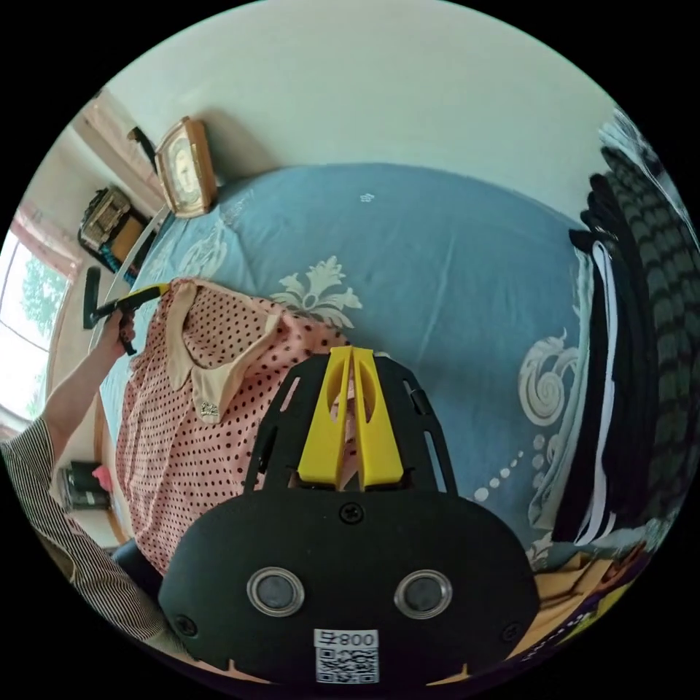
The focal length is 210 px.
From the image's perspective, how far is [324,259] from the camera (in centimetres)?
30.7

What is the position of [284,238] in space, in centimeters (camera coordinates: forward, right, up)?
(35.0, -13.6, 23.5)

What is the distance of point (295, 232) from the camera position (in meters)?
0.345

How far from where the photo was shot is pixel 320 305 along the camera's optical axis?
0.286 metres

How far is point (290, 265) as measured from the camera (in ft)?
1.061

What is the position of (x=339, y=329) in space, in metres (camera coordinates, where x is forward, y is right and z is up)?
(0.269, -0.019, 0.038)

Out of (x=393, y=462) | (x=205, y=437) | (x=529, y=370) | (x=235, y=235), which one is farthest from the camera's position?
(x=235, y=235)

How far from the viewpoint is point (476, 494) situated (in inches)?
6.91

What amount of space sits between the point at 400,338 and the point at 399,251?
136 mm

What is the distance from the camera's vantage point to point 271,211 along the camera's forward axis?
15.50 inches

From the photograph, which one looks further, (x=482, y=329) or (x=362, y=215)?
(x=362, y=215)

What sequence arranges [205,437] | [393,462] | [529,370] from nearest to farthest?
[393,462] < [529,370] < [205,437]

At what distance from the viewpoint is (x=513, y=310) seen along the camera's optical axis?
21.4 cm

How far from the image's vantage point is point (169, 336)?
353 mm

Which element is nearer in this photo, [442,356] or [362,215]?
[442,356]

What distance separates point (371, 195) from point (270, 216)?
0.235 meters

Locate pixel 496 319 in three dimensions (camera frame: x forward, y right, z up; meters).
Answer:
(0.218, 0.178, 0.048)

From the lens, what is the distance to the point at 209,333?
0.324 metres

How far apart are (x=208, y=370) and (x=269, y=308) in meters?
0.159

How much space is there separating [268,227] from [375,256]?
0.899 feet

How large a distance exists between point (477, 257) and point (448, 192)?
16.7 cm

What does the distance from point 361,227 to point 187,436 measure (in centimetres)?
47.9

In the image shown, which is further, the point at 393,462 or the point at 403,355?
the point at 403,355
